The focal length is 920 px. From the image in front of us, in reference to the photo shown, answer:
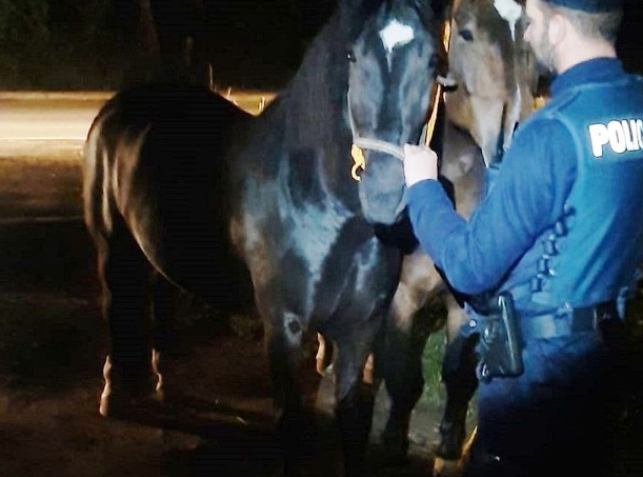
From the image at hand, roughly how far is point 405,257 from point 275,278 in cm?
83

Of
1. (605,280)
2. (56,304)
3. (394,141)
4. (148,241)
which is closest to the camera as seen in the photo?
(605,280)

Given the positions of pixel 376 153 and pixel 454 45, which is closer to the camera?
pixel 376 153

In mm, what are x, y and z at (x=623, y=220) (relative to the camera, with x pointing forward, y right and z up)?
(2215, 725, 43)

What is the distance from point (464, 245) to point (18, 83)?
1625 centimetres

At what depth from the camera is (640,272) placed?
8.37ft

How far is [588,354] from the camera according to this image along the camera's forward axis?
2.32 meters

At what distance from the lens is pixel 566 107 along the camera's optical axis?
217 cm

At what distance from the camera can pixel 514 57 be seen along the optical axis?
3.71m

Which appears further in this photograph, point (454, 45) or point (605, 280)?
point (454, 45)

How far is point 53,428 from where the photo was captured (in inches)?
181

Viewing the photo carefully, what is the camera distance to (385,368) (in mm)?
4432

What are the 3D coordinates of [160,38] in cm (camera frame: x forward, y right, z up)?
(1035, -181, 225)

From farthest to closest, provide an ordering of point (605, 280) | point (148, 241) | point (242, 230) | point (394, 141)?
point (148, 241) → point (242, 230) → point (394, 141) → point (605, 280)

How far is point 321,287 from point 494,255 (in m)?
1.35

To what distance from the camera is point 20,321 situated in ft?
19.7

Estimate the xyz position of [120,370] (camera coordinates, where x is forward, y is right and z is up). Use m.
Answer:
(4.92, -1.08, -0.71)

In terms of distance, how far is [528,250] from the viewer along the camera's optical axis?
226 centimetres

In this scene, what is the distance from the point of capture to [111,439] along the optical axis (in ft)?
14.9

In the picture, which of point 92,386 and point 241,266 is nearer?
point 241,266

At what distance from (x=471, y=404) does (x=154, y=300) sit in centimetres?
197

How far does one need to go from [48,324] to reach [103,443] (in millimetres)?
1744

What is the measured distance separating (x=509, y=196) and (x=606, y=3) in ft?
1.71
